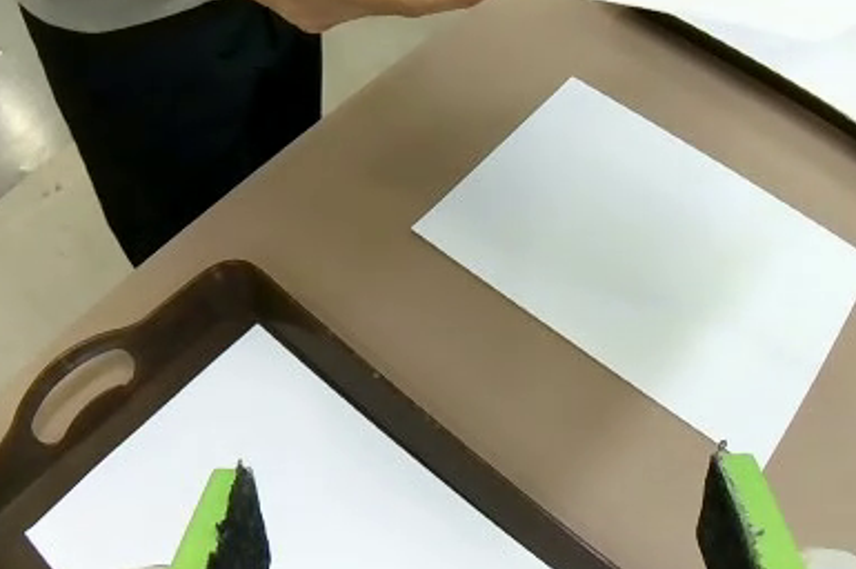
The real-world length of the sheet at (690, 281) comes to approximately 0.295m.
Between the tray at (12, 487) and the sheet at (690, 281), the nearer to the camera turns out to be the tray.
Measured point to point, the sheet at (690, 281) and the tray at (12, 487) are 0.489m apart.
